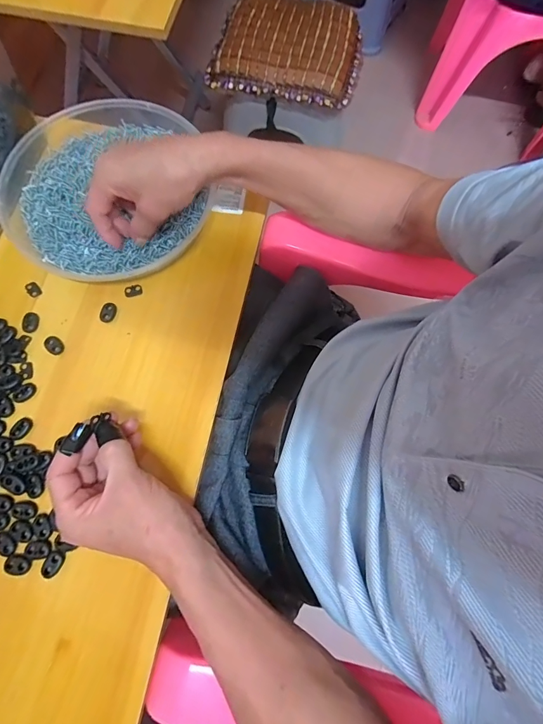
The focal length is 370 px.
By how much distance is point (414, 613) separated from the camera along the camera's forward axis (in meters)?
0.24

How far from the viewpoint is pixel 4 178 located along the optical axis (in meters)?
0.38

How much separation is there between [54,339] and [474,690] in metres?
0.43

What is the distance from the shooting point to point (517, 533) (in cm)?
18.7

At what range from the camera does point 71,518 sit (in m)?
0.28

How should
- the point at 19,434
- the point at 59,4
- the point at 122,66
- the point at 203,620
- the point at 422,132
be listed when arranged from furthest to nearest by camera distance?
the point at 422,132 → the point at 122,66 → the point at 59,4 → the point at 19,434 → the point at 203,620

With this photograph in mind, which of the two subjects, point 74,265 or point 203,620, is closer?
point 203,620

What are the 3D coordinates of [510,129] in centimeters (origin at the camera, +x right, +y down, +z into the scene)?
(73.4, -71.9, 108.6)

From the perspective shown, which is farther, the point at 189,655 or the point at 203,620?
the point at 189,655

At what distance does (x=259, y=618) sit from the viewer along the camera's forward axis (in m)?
0.30

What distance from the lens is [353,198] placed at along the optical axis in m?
0.36

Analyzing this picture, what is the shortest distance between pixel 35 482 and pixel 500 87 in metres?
1.63

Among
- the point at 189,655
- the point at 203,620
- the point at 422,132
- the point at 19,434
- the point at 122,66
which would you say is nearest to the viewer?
the point at 203,620

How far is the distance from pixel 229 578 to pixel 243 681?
0.06 meters

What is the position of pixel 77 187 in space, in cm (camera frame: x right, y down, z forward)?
(-22.2, -20.1, 40.7)

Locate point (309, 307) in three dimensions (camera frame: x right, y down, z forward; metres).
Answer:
(0.044, -0.064, 0.419)

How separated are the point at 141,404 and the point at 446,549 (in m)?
0.28

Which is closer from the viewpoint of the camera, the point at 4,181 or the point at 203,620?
the point at 203,620

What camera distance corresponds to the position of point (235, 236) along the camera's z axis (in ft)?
1.36

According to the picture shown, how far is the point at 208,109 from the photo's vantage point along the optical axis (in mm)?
1120

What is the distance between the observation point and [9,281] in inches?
15.49

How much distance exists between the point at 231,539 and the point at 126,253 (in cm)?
31.3

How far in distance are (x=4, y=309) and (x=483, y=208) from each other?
0.47m
